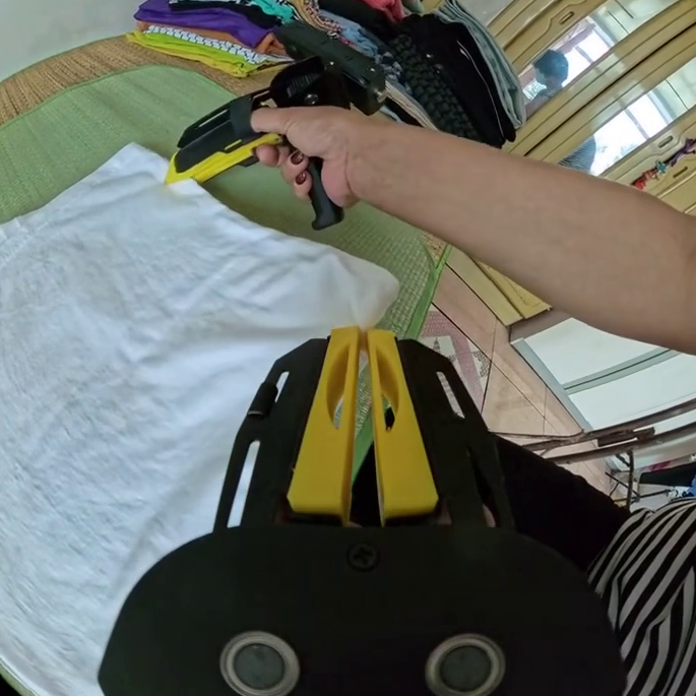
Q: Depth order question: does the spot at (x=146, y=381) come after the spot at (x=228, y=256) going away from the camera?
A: No
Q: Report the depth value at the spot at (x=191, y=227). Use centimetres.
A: 28.2 centimeters
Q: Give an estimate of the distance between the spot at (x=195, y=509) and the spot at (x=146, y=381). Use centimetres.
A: 11.5 centimeters
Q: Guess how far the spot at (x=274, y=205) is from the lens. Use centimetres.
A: 35.4 centimeters
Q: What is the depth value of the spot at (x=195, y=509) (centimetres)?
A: 19.4 centimeters
